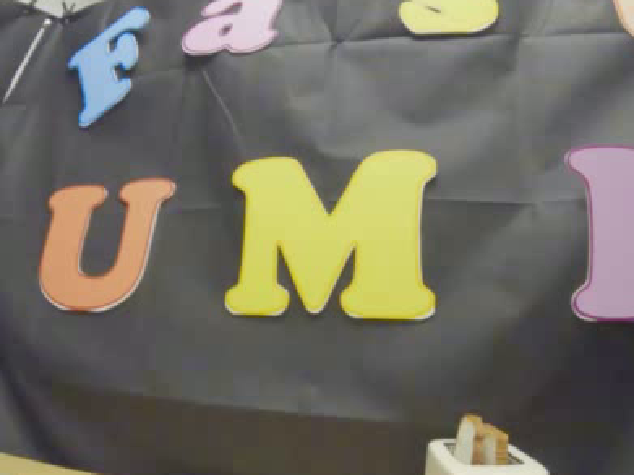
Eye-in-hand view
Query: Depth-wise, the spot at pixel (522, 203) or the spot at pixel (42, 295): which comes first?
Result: The spot at pixel (522, 203) is nearer.
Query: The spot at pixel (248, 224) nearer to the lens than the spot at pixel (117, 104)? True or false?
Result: true
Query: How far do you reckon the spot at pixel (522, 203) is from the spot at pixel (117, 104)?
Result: Roughly 91.3 centimeters in a straight line.
